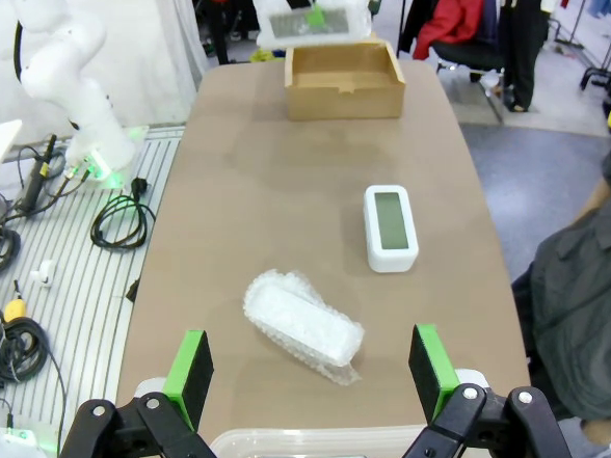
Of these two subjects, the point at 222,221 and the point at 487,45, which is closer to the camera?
the point at 222,221

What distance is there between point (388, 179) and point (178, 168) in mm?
407

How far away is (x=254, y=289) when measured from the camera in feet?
1.55

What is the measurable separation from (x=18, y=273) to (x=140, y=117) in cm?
150.3

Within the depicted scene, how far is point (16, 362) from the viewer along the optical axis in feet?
1.95

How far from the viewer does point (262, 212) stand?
64.6 cm

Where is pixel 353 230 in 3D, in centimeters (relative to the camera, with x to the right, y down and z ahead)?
(7.9, 0.2, 61.7)

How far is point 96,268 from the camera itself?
74.9 centimetres

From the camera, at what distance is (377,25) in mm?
2867

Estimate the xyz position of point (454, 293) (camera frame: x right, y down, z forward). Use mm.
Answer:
(227, 98, 541)

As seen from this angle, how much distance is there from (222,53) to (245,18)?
68.8cm

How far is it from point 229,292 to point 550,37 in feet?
13.46

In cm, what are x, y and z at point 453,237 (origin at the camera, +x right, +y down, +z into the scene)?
(24.7, 1.4, 59.9)

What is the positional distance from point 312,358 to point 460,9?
7.486ft

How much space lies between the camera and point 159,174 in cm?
89.8

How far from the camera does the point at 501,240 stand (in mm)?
1642

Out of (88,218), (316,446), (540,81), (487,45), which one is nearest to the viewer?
(316,446)

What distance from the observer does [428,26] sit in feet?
6.48

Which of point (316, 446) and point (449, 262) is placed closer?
point (316, 446)

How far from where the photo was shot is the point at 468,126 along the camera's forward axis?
2.10 m

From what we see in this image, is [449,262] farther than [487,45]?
No

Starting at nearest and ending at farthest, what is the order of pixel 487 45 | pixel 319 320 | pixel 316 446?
pixel 316 446 < pixel 319 320 < pixel 487 45

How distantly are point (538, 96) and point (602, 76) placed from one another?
2.676 ft
